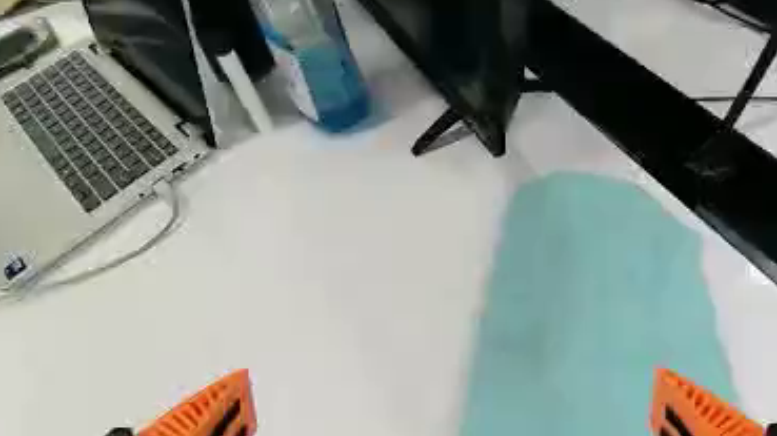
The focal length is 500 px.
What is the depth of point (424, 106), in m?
0.51
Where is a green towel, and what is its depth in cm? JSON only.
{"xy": [596, 293], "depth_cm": 35.6}
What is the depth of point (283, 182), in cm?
48.2
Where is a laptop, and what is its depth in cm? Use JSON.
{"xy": [72, 140], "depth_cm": 53.2}
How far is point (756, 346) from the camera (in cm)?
34.3
